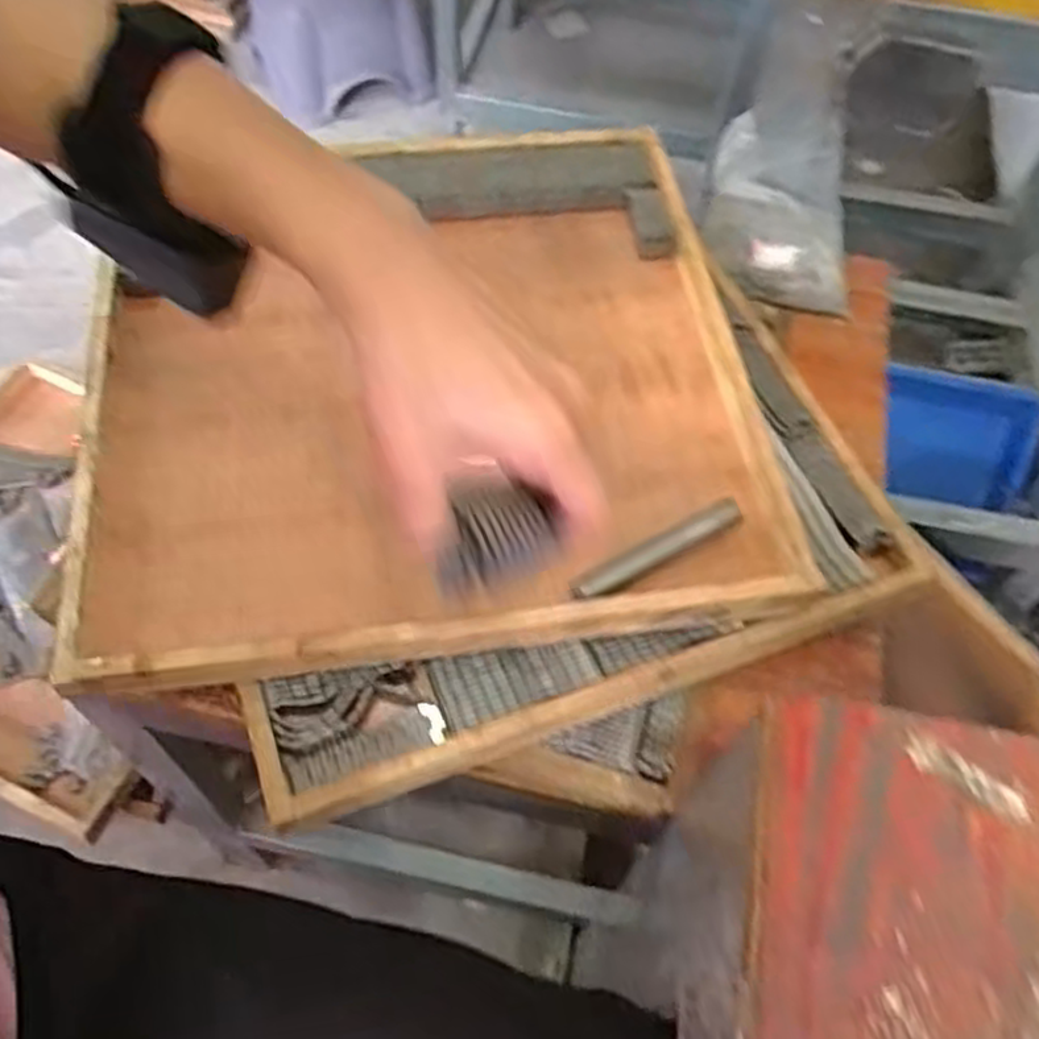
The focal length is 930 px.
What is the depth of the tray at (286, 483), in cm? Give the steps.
Endpoints: (62, 579), (824, 579)
Real span ≈ 48.4 cm
Span in pixels = 824 − 62 = 762 px
Depth = focal length × real span / span in pixels = 930 × 48.4 / 762 = 59.1 cm
